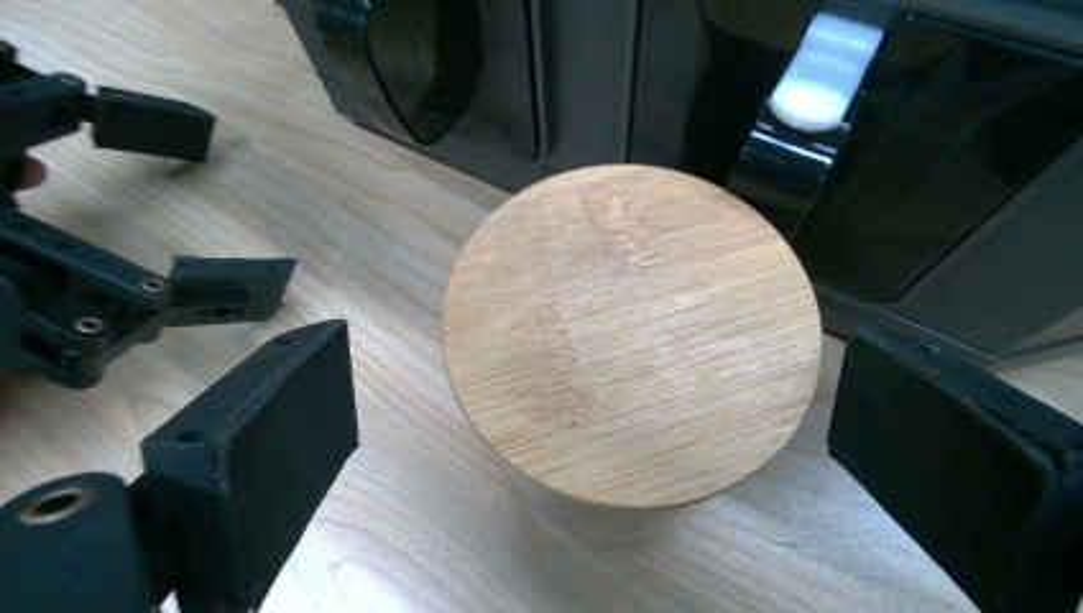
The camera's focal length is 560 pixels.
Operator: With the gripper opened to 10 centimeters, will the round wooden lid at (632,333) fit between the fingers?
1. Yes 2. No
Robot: 1.
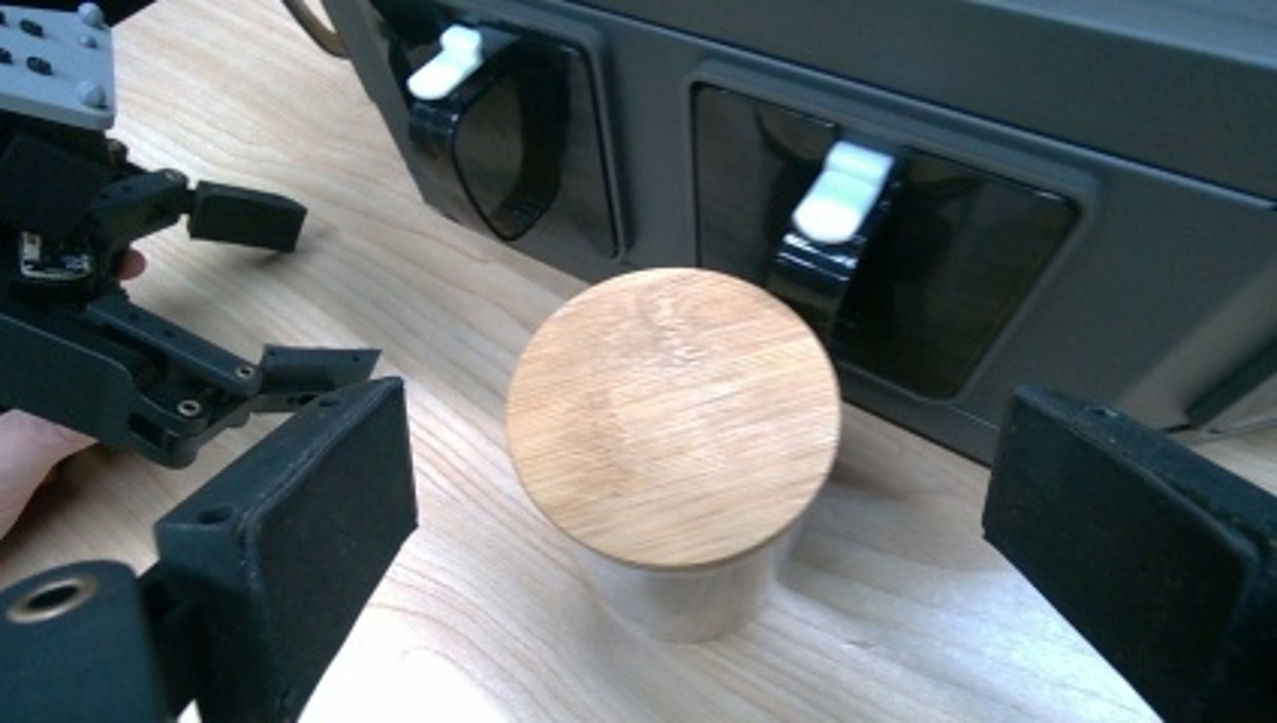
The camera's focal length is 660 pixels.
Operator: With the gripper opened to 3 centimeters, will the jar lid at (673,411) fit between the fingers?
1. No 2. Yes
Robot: 1.
